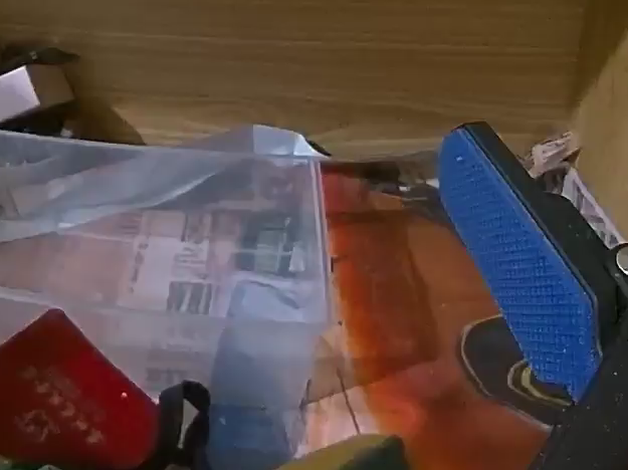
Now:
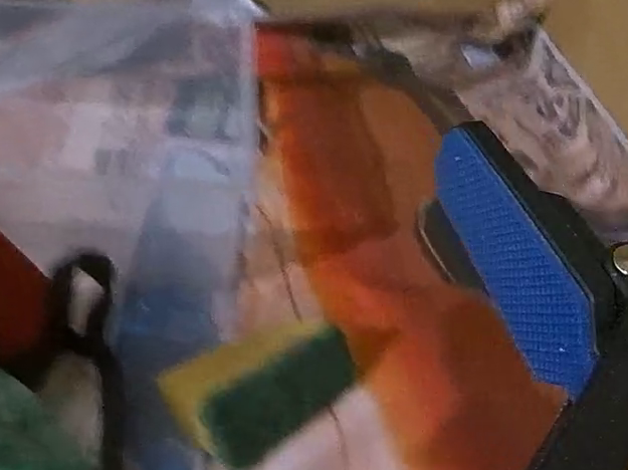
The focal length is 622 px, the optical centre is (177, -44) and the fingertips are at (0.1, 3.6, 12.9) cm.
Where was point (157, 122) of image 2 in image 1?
[225, 256]
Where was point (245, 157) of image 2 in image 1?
[309, 291]
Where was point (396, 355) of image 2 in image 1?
[444, 460]
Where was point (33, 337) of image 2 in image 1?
[147, 455]
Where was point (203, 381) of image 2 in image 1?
out of view
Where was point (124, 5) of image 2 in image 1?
[191, 147]
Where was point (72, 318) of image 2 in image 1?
[179, 439]
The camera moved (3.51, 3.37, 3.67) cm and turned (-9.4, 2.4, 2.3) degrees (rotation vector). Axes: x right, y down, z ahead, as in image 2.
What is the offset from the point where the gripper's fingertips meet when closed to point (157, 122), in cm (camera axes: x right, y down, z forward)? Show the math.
Same point in image 1: (225, 256)
Lens distortion: too large to triangulate
Depth: about 37.4 cm
Right of the camera: about -1.3 cm
Down from the camera: about 10.2 cm
Offset = (right, down, depth) - fingertips = (-1.3, 10.2, 37.4) - (0.1, 3.6, 12.9) = (-1.4, 6.6, 24.5) cm
Is that point where the fingertips would close? no
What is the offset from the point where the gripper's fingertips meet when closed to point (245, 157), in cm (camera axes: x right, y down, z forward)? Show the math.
Same point in image 1: (309, 291)
Lens distortion: too large to triangulate
Depth: about 24.0 cm
Right of the camera: about 2.7 cm
Down from the camera: about 8.1 cm
Offset = (right, down, depth) - fingertips = (2.7, 8.1, 24.0) - (0.1, 3.6, 12.9) = (2.6, 4.5, 11.1) cm
Is that point where the fingertips would close? no
